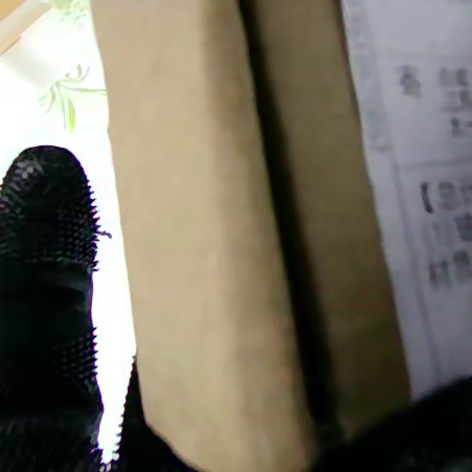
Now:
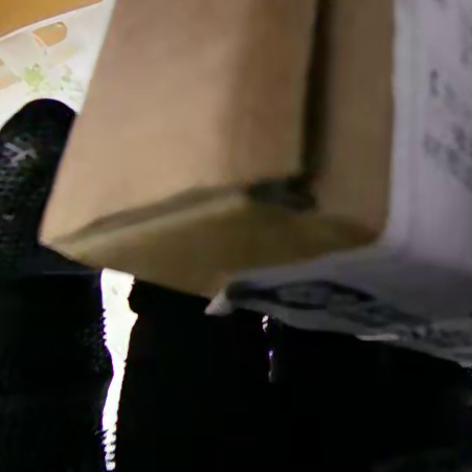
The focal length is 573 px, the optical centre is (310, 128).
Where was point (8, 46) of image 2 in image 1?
out of view
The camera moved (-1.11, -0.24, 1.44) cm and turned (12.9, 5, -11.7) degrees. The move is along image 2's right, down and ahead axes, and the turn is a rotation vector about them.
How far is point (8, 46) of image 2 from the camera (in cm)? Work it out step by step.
Same point in image 1: out of view, so can't triangulate
Estimated depth ≈ 58.9 cm
